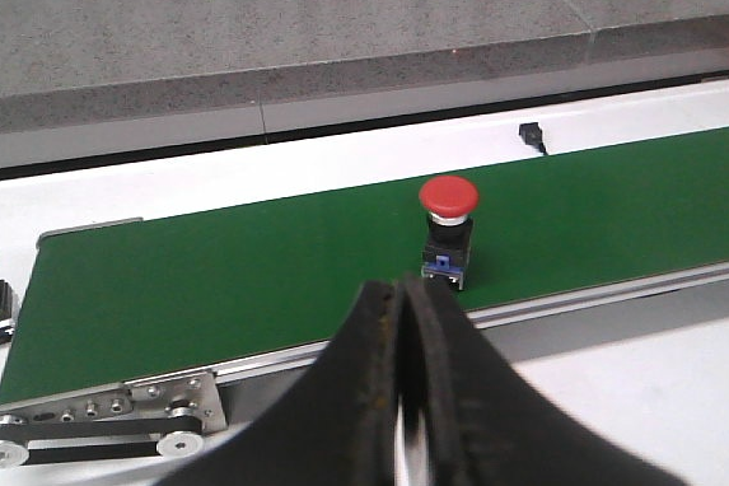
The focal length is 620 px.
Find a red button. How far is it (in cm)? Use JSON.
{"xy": [451, 196], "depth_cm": 40.2}
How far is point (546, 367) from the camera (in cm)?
46.8
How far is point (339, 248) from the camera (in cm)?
46.9
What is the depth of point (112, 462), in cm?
41.7
